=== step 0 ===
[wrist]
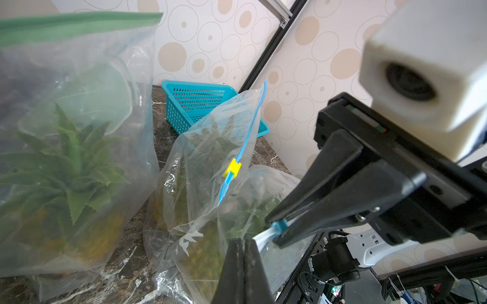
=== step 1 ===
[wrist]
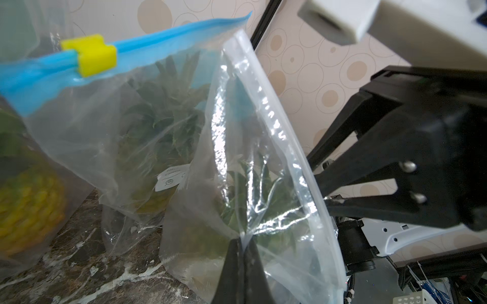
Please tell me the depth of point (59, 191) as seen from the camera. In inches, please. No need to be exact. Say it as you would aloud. eight inches
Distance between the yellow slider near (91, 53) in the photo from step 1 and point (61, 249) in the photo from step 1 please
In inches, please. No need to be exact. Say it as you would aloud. twelve inches
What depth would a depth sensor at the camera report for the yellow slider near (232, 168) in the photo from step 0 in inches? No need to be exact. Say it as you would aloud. five inches
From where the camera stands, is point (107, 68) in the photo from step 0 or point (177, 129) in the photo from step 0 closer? point (107, 68) in the photo from step 0
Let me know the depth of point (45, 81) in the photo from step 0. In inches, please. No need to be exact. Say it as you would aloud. four inches
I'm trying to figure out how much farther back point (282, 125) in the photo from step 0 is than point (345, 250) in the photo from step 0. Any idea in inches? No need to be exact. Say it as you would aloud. seventeen inches
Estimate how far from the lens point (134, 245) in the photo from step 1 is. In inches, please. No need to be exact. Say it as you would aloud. eleven inches
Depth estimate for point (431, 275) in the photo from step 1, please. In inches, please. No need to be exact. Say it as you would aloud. twenty-one inches
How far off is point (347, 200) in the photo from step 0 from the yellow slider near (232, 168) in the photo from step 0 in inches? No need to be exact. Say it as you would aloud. three inches
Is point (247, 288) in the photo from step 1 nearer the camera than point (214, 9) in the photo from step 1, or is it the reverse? point (247, 288) in the photo from step 1
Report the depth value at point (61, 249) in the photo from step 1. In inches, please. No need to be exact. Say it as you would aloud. nine inches
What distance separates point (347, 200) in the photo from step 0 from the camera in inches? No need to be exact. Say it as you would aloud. four inches
